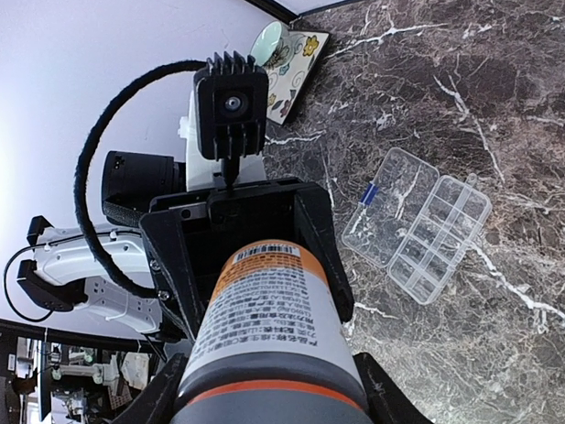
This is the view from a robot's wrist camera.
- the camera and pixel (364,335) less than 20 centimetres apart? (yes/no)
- no
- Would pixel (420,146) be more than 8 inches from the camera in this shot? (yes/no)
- yes
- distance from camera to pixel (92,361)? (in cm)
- about 113.5 centimetres
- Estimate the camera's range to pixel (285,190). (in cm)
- about 18.4 centimetres
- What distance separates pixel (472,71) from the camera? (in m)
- about 0.304 metres
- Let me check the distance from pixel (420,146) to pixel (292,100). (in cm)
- about 29.9 centimetres
